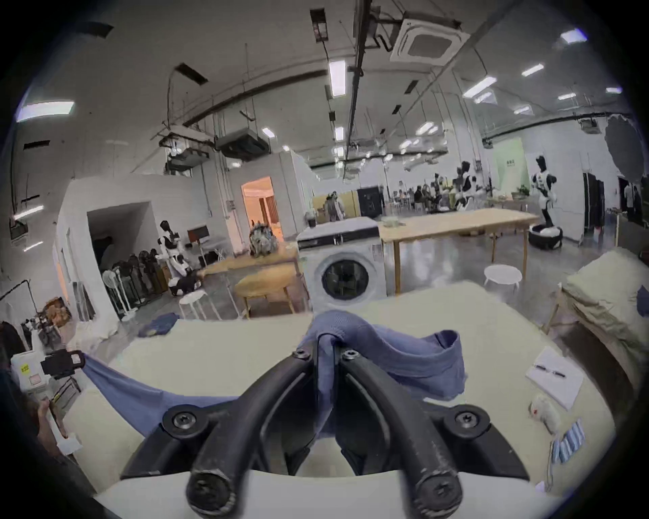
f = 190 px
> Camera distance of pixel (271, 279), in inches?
I'd say 72.7 in.
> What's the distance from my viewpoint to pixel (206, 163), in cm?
505.2 cm.
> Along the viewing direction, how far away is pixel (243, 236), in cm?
About 634.4 cm.
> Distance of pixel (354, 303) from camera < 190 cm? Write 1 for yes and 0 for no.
1
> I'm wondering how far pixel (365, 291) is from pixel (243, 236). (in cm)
Close to 594.4 cm.
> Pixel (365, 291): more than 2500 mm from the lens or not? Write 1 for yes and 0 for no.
0
